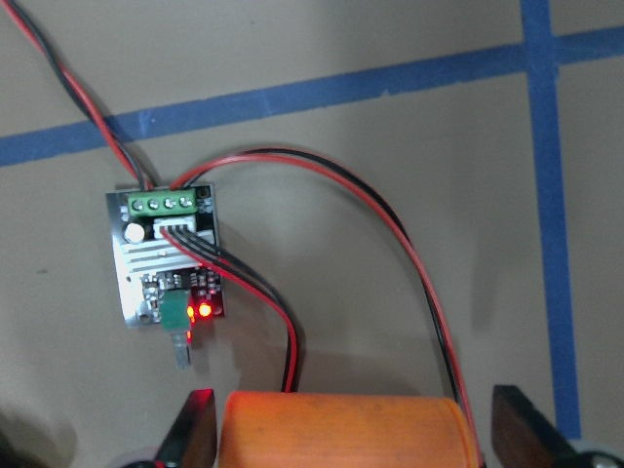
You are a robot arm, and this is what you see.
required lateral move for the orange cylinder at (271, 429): Left.
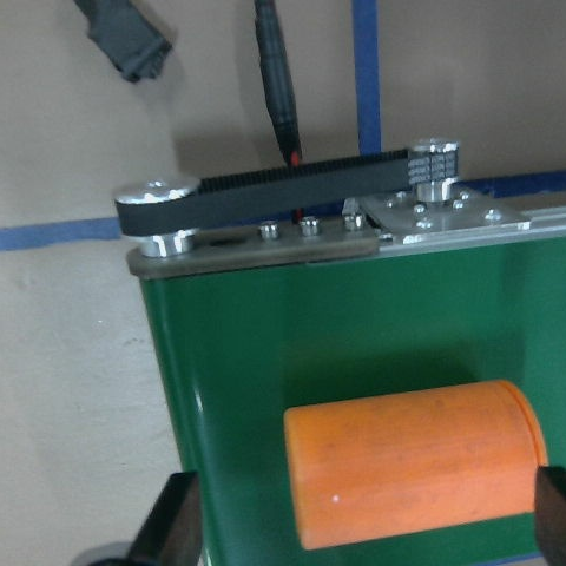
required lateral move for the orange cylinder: Right.
